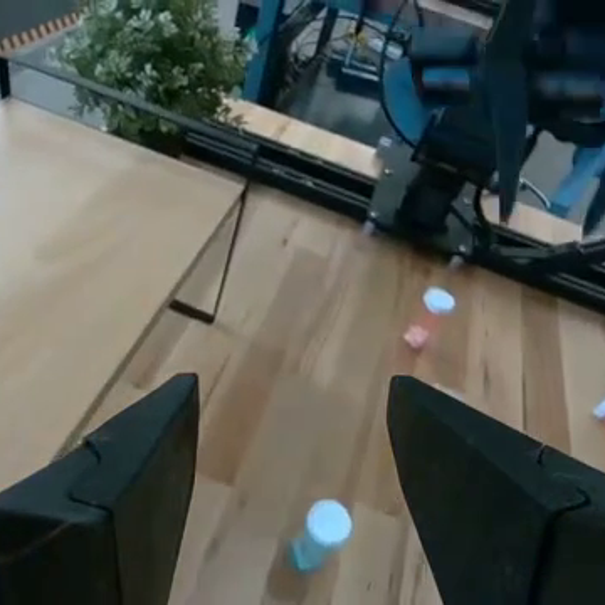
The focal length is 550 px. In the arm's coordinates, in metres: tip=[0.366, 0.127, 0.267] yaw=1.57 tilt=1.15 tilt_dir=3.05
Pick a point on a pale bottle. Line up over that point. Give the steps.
Pale bottle: pixel (320, 536)
Where the gripper would land: below the image
Error right in the image ≈ 0.071 m
Error up in the image ≈ 0.069 m
Image right, in the arm's axes = (cos(yaw), sin(yaw)) = (cos(1.57), sin(1.57)) = (0.001, 1.000)
Image up, in the arm's axes = (-sin(yaw), cos(yaw)) = (-1.000, 0.001)
Move = error right * image right + error up * image up = 0.071 * (0.001, 1.000) + 0.069 * (-1.000, 0.001) = (-0.069, 0.071) m
Goal = tip + move = (0.366, 0.127) + (-0.069, 0.071) = (0.297, 0.198) m
Distance to move = sqrt((-0.069)^2 + 0.071^2) = 0.099 m
Lined up before the move (within 0.02 m)? 0.099 >= 0.02, so no
